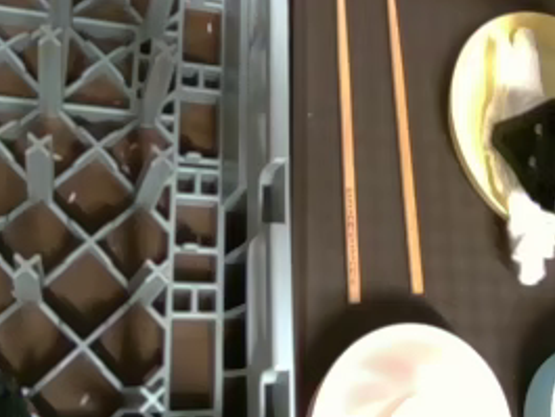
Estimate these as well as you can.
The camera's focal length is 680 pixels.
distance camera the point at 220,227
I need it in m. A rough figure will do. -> roughly 0.39 meters
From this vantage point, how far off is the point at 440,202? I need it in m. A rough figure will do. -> roughly 0.46 meters
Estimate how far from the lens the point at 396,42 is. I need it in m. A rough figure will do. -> roughly 0.48 meters
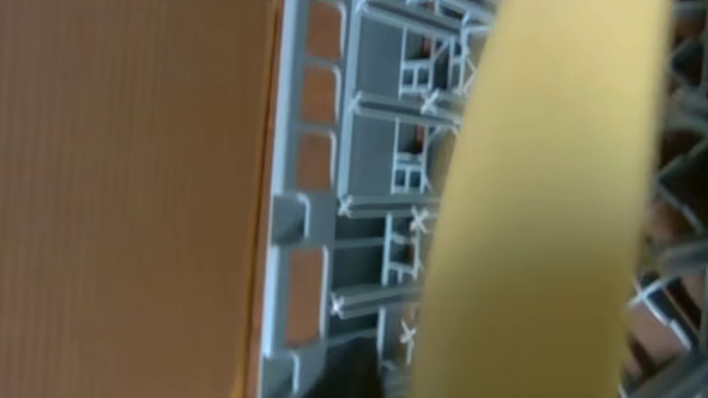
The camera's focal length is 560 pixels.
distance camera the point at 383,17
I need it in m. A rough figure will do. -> roughly 0.31 meters
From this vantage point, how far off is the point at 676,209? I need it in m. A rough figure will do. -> roughly 0.24 meters
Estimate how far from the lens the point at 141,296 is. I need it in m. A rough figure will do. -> roughly 0.49 meters
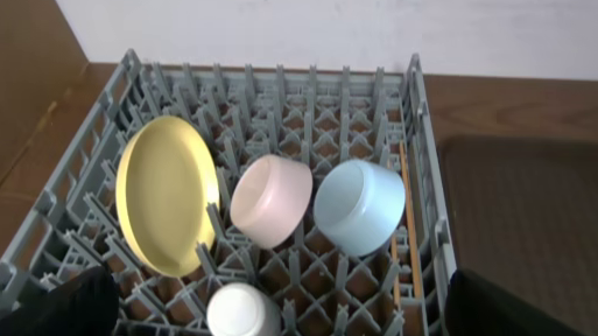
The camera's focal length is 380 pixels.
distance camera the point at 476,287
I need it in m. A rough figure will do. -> roughly 0.08 meters
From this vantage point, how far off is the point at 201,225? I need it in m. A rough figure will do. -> roughly 0.49 meters
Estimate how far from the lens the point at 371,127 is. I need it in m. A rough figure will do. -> roughly 0.62 meters
